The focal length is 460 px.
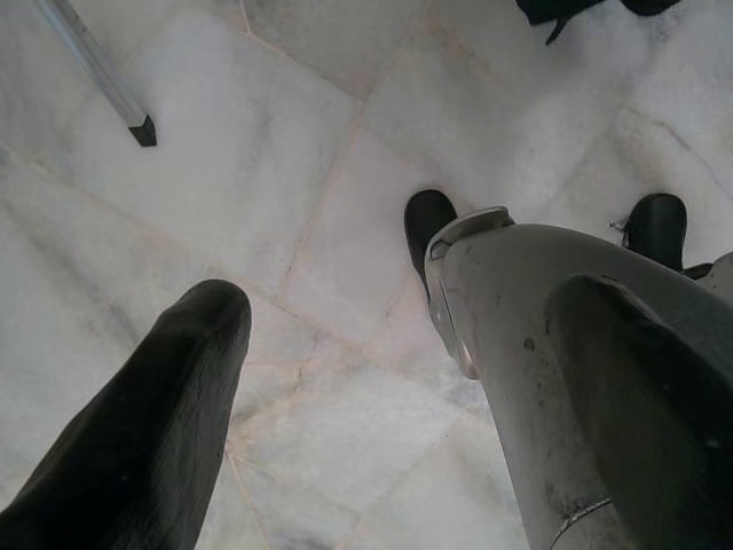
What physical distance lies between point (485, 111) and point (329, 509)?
58.6 centimetres

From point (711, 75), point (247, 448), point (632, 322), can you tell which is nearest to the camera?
point (632, 322)

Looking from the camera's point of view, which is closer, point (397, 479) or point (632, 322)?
point (632, 322)

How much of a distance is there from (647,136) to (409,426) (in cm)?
48.2

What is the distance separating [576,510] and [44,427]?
812mm

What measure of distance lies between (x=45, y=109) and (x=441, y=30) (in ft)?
1.65

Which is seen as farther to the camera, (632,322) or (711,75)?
(711,75)

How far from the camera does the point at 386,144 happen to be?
56.8 centimetres

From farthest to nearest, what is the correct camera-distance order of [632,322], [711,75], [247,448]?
[247,448] > [711,75] > [632,322]

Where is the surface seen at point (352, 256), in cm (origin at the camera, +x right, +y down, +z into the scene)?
(-2.2, -2.9, 59.8)

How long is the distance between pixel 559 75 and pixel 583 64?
0.03 meters

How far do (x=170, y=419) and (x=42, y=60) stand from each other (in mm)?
689

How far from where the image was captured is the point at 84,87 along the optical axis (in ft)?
1.85

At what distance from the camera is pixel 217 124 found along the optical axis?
57.0cm

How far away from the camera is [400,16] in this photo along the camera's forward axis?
53.9 centimetres

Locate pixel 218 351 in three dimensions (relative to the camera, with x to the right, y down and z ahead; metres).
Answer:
(-0.026, 0.013, 0.079)

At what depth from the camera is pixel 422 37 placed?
0.54 metres

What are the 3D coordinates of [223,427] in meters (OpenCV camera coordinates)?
(-0.029, 0.029, 0.090)

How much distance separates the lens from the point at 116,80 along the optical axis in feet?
1.75

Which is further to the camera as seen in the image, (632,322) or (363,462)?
(363,462)

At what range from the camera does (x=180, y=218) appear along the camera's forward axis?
0.60 meters

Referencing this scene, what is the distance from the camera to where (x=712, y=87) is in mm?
541

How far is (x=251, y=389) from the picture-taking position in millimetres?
641
